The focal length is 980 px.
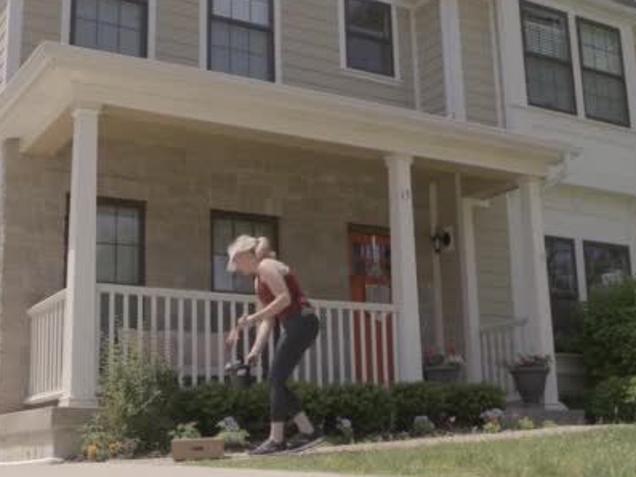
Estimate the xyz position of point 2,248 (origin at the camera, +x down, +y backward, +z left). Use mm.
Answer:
(106, -9877, 3203)

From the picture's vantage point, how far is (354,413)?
29.4 feet

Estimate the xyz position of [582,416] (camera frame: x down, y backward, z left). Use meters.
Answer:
(1.99, -11.00, -2.95)

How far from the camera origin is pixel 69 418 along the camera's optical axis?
7.99m

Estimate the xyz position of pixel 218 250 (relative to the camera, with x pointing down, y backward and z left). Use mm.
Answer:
(141, -11437, 1163)

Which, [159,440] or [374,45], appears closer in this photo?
[159,440]

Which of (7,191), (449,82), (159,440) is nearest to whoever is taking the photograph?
(159,440)

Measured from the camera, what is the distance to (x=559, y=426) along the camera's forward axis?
984 centimetres

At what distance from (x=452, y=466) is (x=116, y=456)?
132 inches

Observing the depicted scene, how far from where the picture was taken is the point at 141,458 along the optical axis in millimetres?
7553

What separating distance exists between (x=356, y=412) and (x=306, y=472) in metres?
3.84

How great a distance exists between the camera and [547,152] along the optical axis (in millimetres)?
11515

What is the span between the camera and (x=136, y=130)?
10.6 m

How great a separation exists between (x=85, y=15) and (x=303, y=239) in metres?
3.69

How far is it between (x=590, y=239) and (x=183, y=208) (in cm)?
654

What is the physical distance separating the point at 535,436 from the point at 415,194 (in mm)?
5834

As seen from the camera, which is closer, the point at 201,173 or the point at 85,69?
the point at 85,69

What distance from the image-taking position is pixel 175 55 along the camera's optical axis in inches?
464

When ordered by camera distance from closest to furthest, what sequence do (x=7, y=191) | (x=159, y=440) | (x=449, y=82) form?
(x=159, y=440), (x=7, y=191), (x=449, y=82)

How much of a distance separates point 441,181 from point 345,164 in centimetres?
144

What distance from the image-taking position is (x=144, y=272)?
10778 millimetres

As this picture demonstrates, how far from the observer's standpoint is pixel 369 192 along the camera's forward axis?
1264 centimetres

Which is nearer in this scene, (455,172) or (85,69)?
(85,69)
